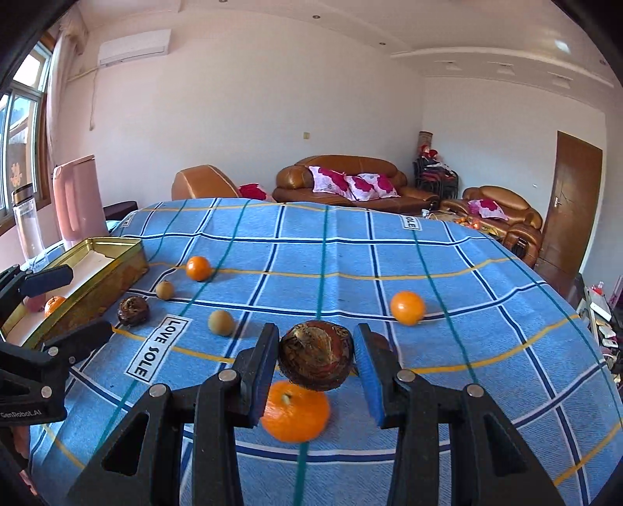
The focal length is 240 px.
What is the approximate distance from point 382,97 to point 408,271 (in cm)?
380.6

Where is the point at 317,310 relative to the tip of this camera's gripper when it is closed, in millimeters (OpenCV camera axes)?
(3, 11, 134)

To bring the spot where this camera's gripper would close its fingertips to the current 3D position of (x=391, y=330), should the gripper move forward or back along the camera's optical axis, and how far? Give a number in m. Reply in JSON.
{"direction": "forward", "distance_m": 0.109}

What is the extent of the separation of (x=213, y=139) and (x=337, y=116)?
5.393 feet

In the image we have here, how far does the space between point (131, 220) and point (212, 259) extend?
0.968 ft

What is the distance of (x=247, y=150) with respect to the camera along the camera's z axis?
235.4 cm

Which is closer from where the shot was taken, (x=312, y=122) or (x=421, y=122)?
(x=312, y=122)

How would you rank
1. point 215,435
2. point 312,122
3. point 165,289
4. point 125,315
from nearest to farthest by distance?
point 215,435, point 125,315, point 165,289, point 312,122

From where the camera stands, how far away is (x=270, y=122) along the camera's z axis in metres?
2.340

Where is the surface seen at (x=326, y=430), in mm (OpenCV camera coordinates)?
(8, 114, 140)

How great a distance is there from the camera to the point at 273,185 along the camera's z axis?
2706 millimetres

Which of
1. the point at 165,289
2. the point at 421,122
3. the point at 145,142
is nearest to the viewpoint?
the point at 165,289

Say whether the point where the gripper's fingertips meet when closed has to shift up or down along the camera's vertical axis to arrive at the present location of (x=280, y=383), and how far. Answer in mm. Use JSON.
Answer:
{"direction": "down", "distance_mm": 40}

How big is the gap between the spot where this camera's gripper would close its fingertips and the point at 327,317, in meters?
0.125

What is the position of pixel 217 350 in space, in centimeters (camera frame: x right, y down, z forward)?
(-9.1, 7.8, 20.3)

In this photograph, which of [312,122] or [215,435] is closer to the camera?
[215,435]

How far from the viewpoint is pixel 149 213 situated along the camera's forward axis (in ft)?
1.430

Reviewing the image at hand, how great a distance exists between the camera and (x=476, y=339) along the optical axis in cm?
21.1

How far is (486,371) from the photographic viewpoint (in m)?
0.173

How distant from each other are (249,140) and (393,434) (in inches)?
109.40

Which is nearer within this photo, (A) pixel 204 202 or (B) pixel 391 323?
(B) pixel 391 323

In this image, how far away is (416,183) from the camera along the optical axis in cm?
356.6

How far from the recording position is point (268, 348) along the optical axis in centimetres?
9.6

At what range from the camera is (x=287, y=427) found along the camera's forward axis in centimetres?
12.0

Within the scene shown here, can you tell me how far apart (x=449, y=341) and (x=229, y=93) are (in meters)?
2.795

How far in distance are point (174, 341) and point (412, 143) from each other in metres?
4.561

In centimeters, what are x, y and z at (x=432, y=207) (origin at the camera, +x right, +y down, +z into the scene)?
(166.1, -85.6, 300.2)
